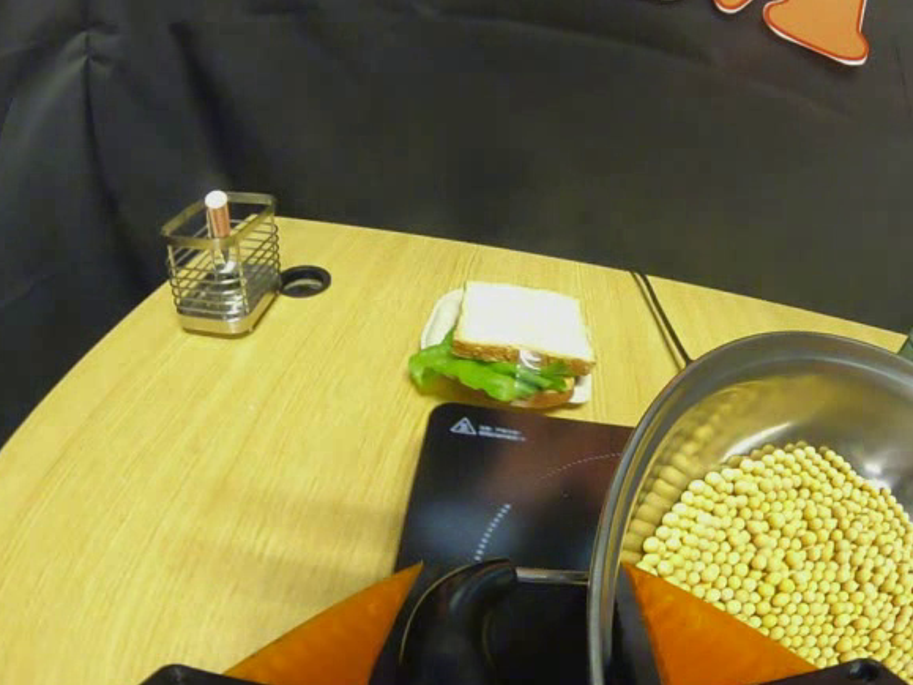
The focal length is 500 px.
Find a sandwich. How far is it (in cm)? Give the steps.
Location: (513, 351)
Opposite edges: (448, 333), (593, 360)
Size in pixels = √((593 − 448)² + (360 − 333)²) = 147 px
True size ≈ 10.8 cm
Distance from the camera = focal length × true size ÷ size in pixels = 500 × 10.8 ÷ 147 = 36.7 cm
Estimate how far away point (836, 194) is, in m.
0.516
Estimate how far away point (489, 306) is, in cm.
40.6
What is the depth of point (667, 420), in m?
0.169
